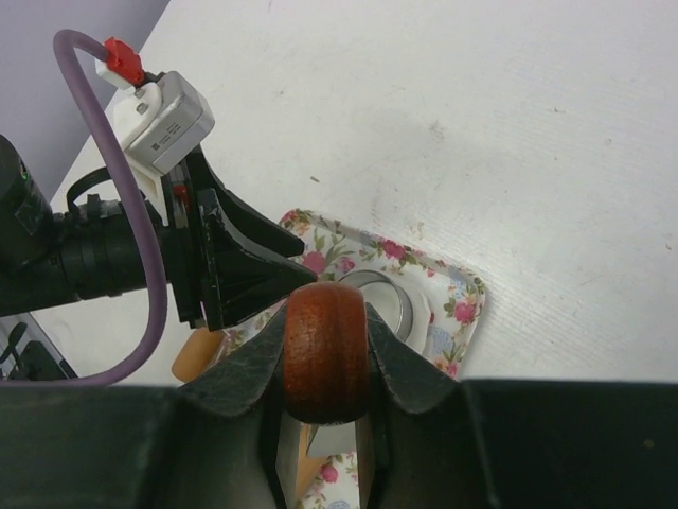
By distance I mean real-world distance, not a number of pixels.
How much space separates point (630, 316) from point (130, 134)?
341 millimetres

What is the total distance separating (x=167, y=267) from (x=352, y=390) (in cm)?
21.8

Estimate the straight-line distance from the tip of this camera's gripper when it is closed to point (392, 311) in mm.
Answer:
254

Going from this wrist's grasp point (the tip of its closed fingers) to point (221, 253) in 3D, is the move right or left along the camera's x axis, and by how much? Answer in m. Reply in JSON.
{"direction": "left", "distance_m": 0.069}

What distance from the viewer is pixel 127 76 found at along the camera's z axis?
0.24 m

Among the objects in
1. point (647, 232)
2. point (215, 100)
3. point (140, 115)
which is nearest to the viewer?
point (140, 115)

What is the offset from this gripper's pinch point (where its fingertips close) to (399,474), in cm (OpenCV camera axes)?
(1.2, 1.4, -8.2)

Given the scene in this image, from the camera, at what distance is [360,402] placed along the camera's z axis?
8.5cm

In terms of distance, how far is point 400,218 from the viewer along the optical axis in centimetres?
42.1

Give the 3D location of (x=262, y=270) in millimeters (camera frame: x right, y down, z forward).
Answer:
(-52, 11, 310)

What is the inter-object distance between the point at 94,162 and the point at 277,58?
313 mm

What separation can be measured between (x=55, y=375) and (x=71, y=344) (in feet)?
0.13

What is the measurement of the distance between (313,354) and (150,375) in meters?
0.48

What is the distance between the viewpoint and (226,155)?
21.17 inches

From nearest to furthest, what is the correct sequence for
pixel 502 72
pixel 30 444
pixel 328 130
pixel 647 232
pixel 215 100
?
pixel 30 444
pixel 647 232
pixel 502 72
pixel 328 130
pixel 215 100

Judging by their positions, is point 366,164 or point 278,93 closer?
point 366,164

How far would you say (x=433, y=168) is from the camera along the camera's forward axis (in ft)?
1.38

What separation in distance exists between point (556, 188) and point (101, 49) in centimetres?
32.9

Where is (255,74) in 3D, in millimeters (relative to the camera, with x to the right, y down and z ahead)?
(-100, -215, 549)

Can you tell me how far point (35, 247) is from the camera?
0.784ft

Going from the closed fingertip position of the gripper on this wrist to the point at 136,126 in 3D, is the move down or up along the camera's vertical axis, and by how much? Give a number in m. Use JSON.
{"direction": "up", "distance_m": 0.080}

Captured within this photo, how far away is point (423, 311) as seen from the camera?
387 millimetres

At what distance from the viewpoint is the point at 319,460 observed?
375 mm

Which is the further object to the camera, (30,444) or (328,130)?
(328,130)

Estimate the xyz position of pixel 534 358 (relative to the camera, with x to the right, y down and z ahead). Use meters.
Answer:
(0.147, 0.078, 0.345)

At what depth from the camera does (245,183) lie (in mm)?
513

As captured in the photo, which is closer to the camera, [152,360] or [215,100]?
[152,360]
